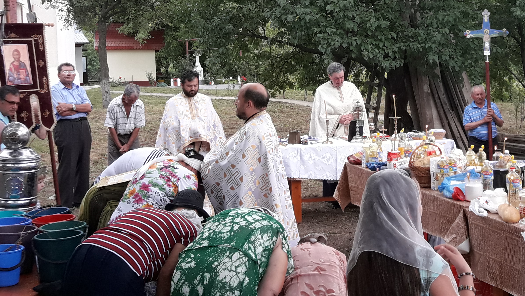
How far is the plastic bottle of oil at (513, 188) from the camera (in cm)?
450.0
